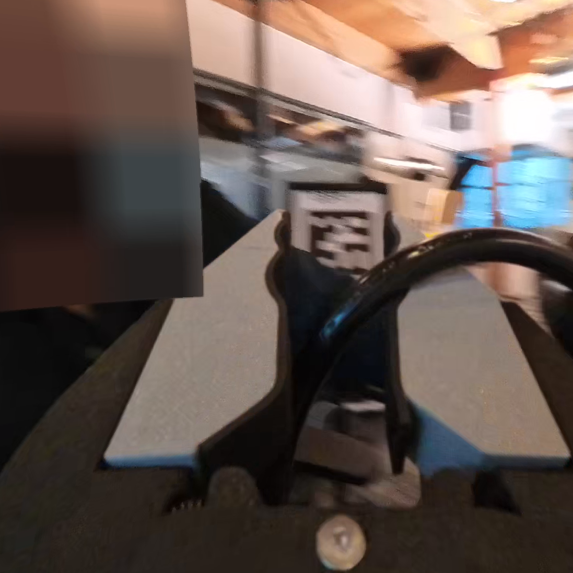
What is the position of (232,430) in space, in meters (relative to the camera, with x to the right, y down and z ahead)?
(-0.008, 0.022, 0.070)

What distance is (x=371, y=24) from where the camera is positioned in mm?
4382

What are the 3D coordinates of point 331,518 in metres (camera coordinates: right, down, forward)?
(0.006, 0.028, 0.054)

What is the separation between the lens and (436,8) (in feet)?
12.391

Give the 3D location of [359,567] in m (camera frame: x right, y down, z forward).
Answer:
(0.009, 0.032, 0.051)

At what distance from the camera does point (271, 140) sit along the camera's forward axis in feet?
15.213

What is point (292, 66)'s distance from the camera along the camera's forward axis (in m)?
4.385

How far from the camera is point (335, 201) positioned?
36.63 inches

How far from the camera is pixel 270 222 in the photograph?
12.2cm

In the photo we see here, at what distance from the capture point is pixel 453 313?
0.285 ft

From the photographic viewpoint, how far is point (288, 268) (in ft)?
1.515

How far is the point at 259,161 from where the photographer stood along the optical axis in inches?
59.07
